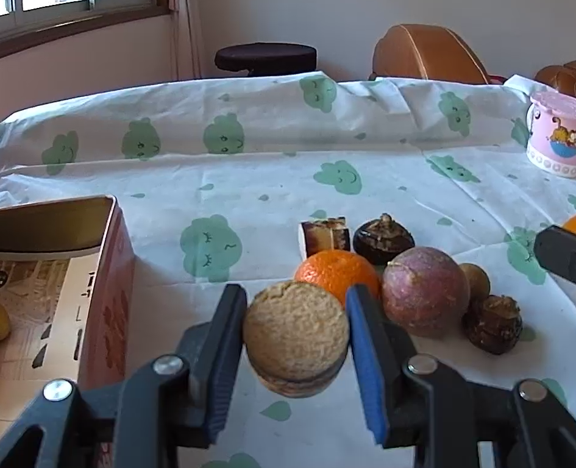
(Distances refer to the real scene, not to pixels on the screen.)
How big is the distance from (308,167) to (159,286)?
0.195 m

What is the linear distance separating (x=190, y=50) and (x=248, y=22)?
1.539ft

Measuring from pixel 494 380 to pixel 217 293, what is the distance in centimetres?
16.7

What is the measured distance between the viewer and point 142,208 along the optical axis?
11.53 inches

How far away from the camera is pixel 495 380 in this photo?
16.6cm

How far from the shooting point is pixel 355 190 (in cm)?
32.6

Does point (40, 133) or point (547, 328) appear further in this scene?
point (40, 133)

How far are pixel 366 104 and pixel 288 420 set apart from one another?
349 millimetres

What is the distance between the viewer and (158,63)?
1.947 metres

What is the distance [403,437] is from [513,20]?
2805 millimetres

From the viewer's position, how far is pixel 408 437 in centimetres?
6.9

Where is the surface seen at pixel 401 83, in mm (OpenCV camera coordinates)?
(146, -191, 435)

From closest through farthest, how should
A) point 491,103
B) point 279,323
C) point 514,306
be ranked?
point 279,323
point 514,306
point 491,103

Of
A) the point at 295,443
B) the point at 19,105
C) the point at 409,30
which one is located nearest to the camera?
the point at 295,443

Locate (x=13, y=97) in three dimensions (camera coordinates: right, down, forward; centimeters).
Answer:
(-98.9, -45.9, 100.1)

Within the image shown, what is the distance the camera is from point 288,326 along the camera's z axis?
109 mm

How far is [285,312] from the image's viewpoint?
4.41 inches

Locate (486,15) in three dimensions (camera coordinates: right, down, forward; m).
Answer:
(1.347, -1.444, 1.930)

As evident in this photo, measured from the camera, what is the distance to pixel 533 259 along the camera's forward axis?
0.773ft

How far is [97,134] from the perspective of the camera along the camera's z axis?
0.363m

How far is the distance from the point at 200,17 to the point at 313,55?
3.009 feet

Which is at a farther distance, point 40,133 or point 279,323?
point 40,133
